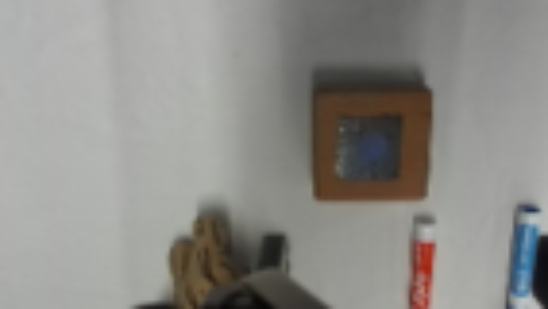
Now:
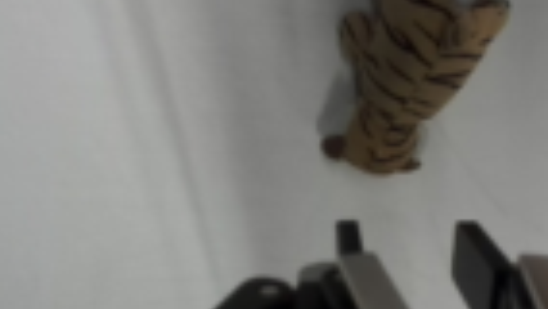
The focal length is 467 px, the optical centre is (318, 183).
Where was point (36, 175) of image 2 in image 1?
out of view
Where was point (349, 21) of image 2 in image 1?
[177, 247]
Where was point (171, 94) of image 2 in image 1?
[30, 269]
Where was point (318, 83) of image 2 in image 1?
[152, 280]
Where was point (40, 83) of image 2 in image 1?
out of view
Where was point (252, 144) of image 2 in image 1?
out of view
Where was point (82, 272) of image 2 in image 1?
out of view
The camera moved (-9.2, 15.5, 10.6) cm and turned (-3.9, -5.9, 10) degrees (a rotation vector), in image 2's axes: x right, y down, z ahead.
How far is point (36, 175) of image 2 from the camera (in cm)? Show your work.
Same point in image 1: out of view, so can't triangulate
Depth ≈ 36.9 cm
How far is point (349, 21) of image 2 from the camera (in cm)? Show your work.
Same point in image 1: (177, 247)
Lens distortion: small
With the camera's turn undone = (177, 247) rotated by (3.9, 5.9, -10) degrees = (239, 232)
Shift in y = 232 − 21 = 211 px
Pixels from centre = 232 − 183 = 49 px
Depth = (focal length × move down − pixels from centre × move ahead) ÷ shift = (467 × 15.5 − 49 × 10.6) ÷ 211 = (7238.5 − 519.4) ÷ 211 = 6719.1 ÷ 211 = 31.8 cm
